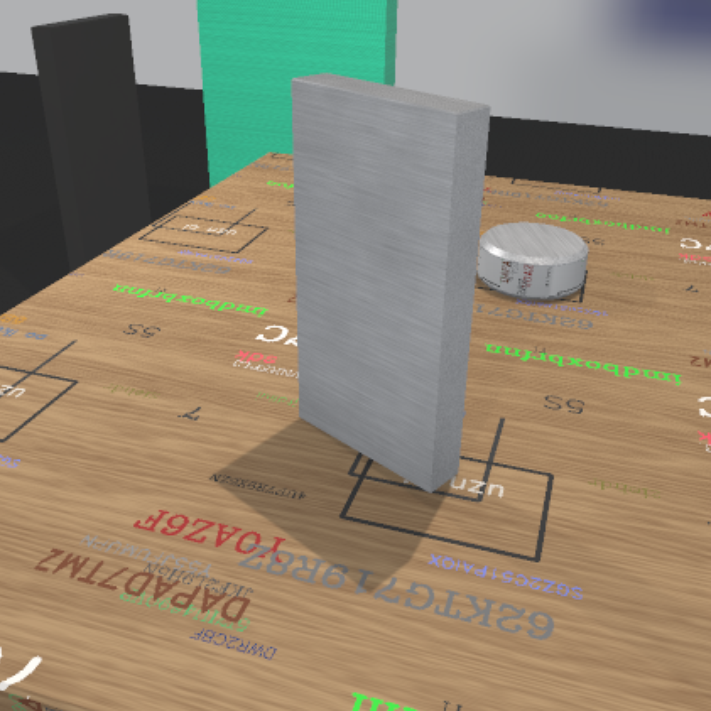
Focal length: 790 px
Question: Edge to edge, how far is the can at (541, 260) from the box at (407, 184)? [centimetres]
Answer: ~20.0 centimetres.

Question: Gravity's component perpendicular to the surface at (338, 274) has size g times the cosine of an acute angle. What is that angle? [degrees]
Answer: ~90°.

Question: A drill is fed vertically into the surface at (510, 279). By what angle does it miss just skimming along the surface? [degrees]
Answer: ~0°.

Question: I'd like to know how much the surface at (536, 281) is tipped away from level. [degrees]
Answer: ~90°.

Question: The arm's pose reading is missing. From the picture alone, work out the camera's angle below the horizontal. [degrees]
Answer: ~29°.

